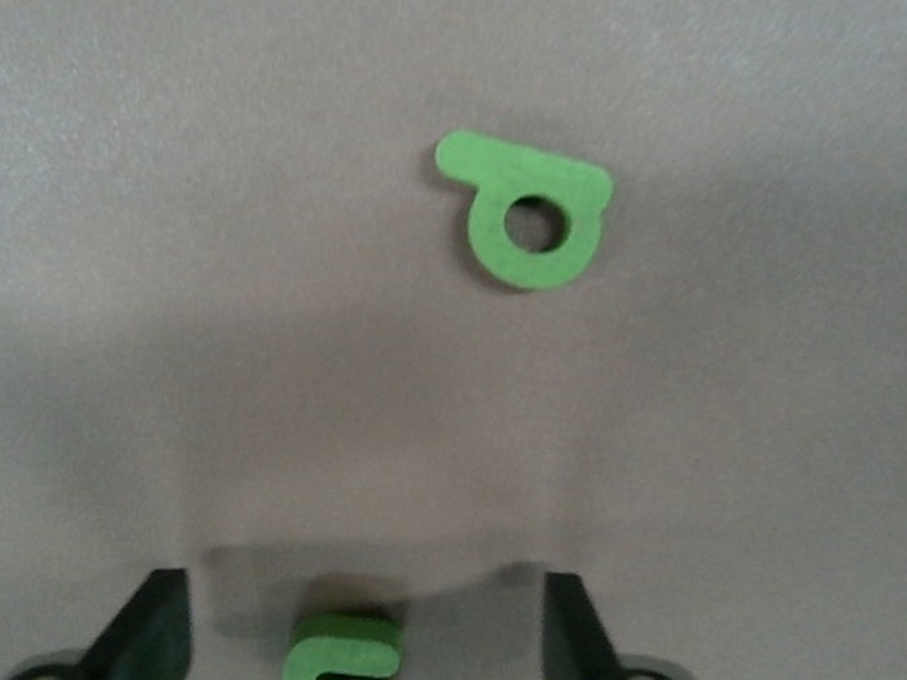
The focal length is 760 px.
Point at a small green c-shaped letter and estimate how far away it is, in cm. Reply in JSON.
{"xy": [342, 659], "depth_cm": 15.2}
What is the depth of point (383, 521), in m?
0.155
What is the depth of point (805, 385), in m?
0.147
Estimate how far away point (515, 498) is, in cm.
15.3
